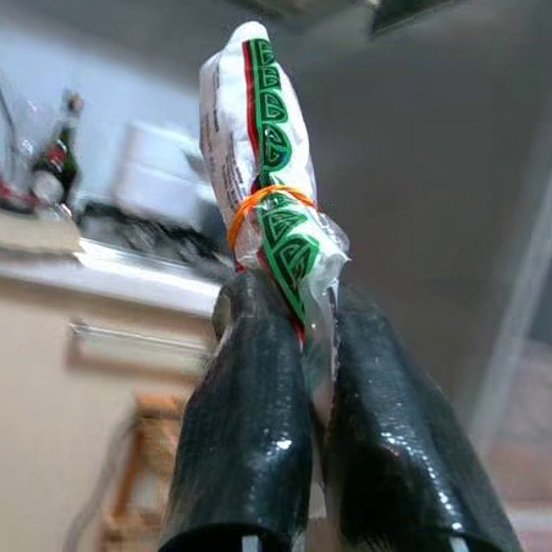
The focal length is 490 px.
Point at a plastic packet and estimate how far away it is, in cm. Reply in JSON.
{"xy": [253, 130], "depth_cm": 12.3}
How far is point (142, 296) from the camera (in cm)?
65.8
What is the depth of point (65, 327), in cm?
63.8
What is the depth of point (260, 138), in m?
0.122
